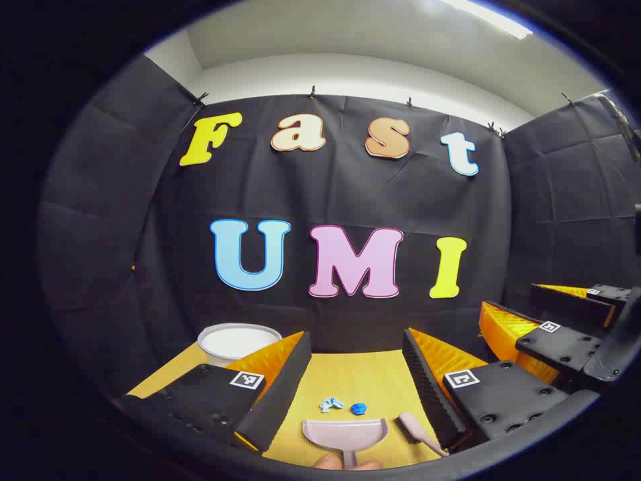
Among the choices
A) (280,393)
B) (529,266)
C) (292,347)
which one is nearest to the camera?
(280,393)

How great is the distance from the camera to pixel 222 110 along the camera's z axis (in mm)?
830

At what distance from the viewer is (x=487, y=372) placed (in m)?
0.052

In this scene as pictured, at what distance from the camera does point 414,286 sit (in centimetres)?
76.4

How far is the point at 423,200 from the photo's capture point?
0.772 metres

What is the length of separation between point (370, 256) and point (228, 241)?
558 mm

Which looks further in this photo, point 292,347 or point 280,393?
point 292,347

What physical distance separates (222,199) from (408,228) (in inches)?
30.01

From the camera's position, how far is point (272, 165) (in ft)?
2.612

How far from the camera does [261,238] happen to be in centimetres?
78.7

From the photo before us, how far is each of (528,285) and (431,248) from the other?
0.567 meters

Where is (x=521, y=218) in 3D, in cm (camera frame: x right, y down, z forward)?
(97.1, -13.6, 69.2)

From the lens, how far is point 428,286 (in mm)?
760

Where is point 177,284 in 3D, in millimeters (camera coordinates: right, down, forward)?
(-677, 219, 812)

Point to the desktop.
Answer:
(368, 381)

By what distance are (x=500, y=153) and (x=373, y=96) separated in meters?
0.774

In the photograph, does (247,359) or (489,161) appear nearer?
(247,359)

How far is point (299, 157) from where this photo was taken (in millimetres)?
795
